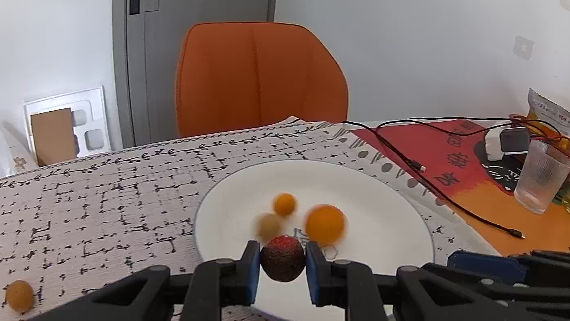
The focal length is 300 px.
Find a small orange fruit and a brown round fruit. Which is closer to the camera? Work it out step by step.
Small orange fruit: pixel (324, 221), depth ~ 26.6 cm
Brown round fruit: pixel (281, 256), depth ~ 13.2 cm
Depths: 13.2 < 26.6
Closer to the camera: brown round fruit
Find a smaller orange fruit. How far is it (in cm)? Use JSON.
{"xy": [283, 203], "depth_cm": 29.5}
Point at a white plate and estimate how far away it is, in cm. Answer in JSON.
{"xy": [386, 236], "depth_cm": 27.9}
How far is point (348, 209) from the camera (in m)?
0.312
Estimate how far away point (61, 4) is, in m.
0.979
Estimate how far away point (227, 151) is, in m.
0.413
